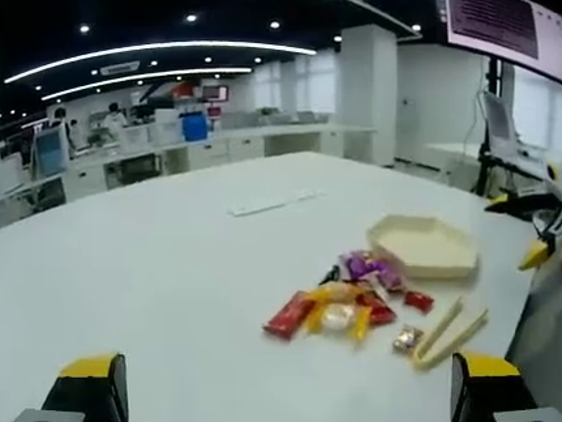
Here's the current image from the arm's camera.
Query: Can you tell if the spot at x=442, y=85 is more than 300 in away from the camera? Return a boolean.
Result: false
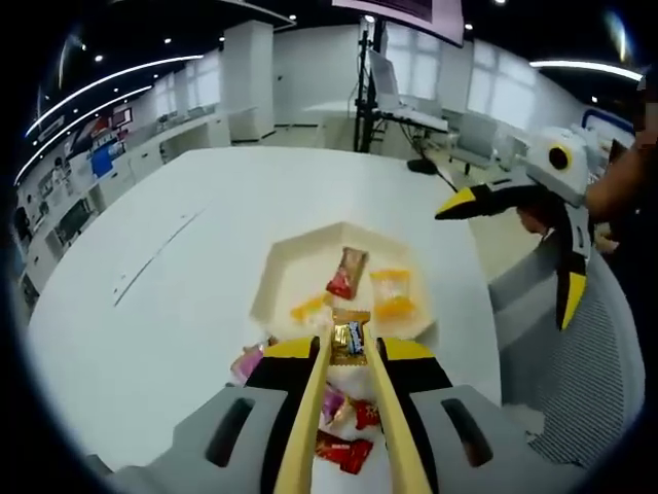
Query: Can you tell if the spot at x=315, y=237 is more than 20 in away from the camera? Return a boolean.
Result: false
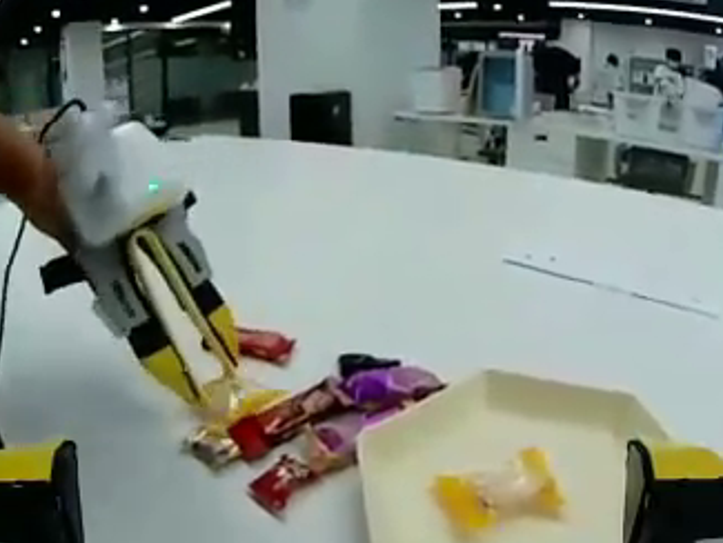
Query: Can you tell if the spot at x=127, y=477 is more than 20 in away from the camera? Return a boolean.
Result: false
